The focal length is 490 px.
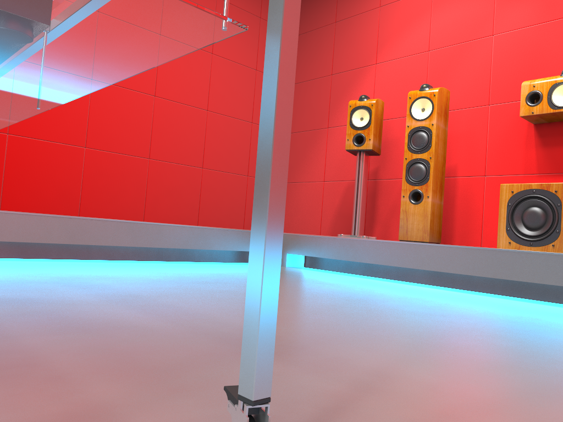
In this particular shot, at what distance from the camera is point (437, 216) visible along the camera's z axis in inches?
125

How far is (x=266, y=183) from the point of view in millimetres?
496

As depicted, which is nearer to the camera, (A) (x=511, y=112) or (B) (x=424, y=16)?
(A) (x=511, y=112)

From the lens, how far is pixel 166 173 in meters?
3.94

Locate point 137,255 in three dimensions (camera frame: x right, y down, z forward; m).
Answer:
(-0.93, 0.28, 3.13)

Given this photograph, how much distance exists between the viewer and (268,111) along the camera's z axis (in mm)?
504

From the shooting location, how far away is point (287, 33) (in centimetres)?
51

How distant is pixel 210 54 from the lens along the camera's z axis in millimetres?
4204

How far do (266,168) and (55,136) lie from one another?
3271 mm

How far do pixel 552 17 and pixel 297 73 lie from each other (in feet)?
7.72

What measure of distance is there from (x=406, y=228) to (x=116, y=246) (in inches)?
72.6

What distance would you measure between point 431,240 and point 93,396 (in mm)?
2723

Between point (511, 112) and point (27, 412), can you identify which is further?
point (511, 112)

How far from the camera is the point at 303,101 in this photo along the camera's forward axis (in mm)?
4778

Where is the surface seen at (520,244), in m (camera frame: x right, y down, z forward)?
(1.27, 0.18, 2.60)

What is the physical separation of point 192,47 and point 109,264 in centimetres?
230

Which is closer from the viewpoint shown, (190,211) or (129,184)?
(129,184)

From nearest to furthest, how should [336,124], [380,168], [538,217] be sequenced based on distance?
[538,217], [380,168], [336,124]

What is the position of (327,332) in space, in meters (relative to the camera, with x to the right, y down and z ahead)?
(0.12, 0.31, 1.25)

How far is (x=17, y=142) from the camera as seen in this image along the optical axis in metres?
3.18

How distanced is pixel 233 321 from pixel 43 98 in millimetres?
705

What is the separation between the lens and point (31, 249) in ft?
8.85

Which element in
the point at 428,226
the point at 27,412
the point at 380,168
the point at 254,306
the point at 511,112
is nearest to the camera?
the point at 254,306
